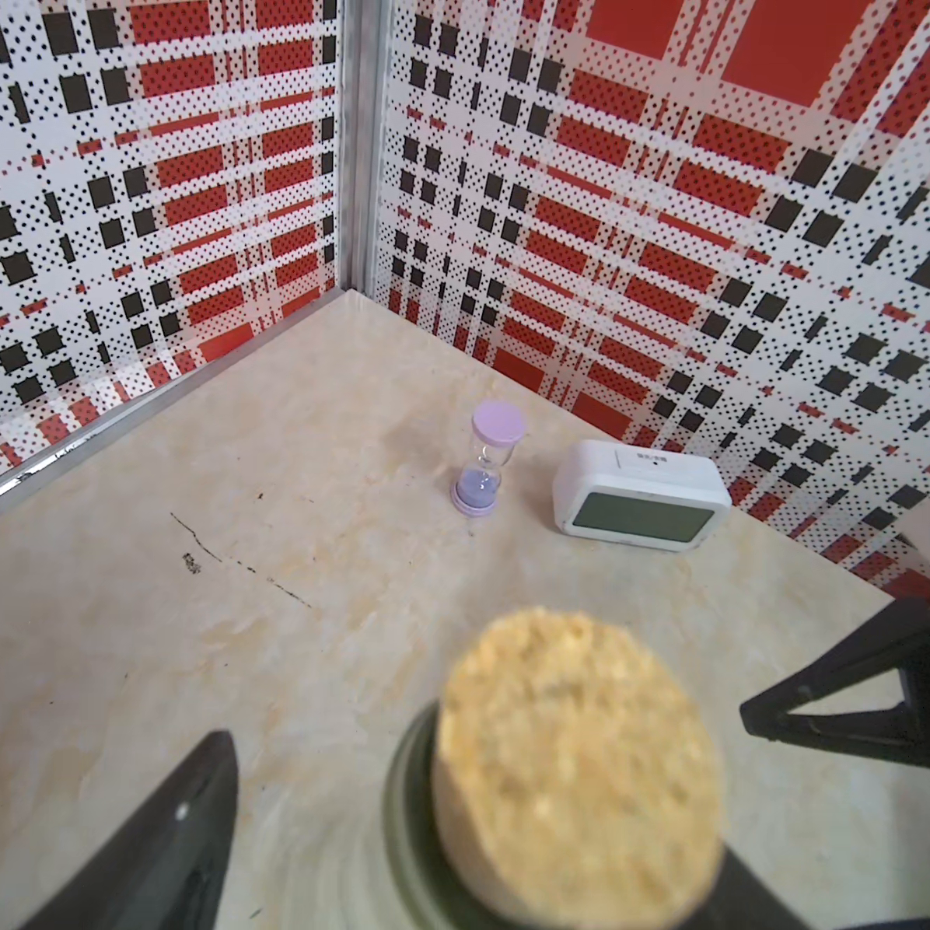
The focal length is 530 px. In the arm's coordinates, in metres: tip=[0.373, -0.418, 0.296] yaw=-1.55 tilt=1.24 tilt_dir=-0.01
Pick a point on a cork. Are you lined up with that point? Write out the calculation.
Cork: at (576, 760)
Spot straight below the gripper: (362, 923)
Gap right in the picture ≈ 0.009 m
Gap up in the picture ≈ -0.015 m (measured in the arm's xy plane; from this camera angle, the point appears above the landing spot)
Picture right, in the arm's axes = (cos(yaw), sin(yaw)) = (cos(-1.55), sin(-1.55)) = (0.021, -1.000)
Picture up, in the arm's axes = (-sin(yaw), cos(yaw)) = (1.000, 0.021)
Move = gap right × picture right + gap up × picture up = 0.009 × (0.021, -1.000) + (-0.015) × (1.000, 0.021) = (-0.015, -0.009) m
New position = tip + move = (0.373, -0.418) + (-0.015, -0.009) = (0.358, -0.427) m
Length of the move = √((-0.015)² + (-0.009)²) = 0.017 m
Lined up (within 0.02 m)? 0.017 < 0.02, so yes
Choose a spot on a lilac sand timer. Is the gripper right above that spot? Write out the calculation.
Lilac sand timer: at (498, 425)
Spot straight below the gripper: (362, 923)
Gap right in the picture ≈ 0.088 m
Gap up in the picture ≈ 0.281 m
Picture right, in the arm's axes = (cos(yaw), sin(yaw)) = (cos(-1.55), sin(-1.55)) = (0.021, -1.000)
Picture up, in the arm's axes = (-sin(yaw), cos(yaw)) = (1.000, 0.021)
Move = gap right × picture right + gap up × picture up = 0.088 × (0.021, -1.000) + 0.281 × (1.000, 0.021) = (0.283, -0.082) m
New position = tip + move = (0.373, -0.418) + (0.283, -0.082) = (0.656, -0.500) m
Length of the move = √(0.283² + (-0.082)²) = 0.295 m
Lined up (within 0.02 m)? 0.295 ≥ 0.02, so no
